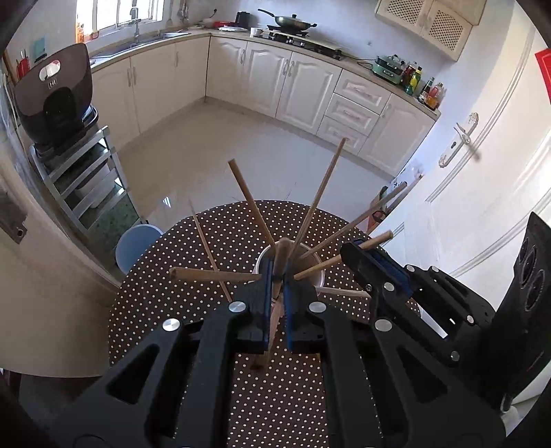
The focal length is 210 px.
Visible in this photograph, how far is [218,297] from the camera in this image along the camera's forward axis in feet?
0.962

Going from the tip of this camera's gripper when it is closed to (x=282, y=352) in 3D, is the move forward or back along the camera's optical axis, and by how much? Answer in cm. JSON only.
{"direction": "forward", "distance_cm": 13.1}

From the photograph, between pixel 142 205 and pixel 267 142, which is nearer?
pixel 142 205

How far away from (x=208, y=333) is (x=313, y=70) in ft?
5.676

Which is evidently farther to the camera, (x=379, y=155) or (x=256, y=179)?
(x=379, y=155)

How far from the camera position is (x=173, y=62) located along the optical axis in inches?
48.46

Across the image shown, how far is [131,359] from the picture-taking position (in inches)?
1.72

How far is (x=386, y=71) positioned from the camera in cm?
119.2

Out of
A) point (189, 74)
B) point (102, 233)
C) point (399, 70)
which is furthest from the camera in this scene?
point (189, 74)

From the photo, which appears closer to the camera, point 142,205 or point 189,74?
point 142,205

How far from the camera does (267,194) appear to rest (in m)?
1.344

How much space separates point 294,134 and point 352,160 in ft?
1.866

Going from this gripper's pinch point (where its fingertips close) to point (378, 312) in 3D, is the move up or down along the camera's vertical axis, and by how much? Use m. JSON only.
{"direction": "down", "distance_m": 0.021}

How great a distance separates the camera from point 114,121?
3.426 feet

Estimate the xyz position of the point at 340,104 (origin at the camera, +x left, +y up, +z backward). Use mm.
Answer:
(-491, 836, -1465)

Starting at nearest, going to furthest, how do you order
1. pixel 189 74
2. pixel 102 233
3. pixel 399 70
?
1. pixel 102 233
2. pixel 399 70
3. pixel 189 74

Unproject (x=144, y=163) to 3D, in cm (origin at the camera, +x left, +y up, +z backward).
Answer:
(94.9, 34.5, -127.7)

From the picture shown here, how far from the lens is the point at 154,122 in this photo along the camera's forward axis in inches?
57.07

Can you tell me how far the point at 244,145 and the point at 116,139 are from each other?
3.305 ft

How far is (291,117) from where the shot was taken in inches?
68.61

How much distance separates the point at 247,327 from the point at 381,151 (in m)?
1.838

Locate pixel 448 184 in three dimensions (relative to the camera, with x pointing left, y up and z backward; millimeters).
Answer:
(-563, 91, -525)

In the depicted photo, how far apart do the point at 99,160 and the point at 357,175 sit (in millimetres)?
1725

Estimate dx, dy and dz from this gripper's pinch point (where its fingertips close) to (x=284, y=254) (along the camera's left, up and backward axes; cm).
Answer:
(-0.9, -1.4, -11.1)

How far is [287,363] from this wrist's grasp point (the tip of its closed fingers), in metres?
0.222

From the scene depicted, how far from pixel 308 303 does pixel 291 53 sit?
5.749 ft

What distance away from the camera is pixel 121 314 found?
0.761 ft
